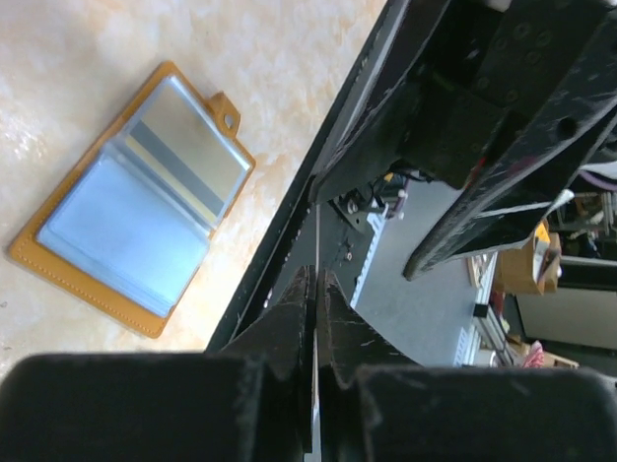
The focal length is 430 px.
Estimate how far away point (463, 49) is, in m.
0.20
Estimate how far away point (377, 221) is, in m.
0.52
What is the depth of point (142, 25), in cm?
27.6
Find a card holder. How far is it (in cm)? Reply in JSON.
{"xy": [114, 237], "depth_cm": 25.2}
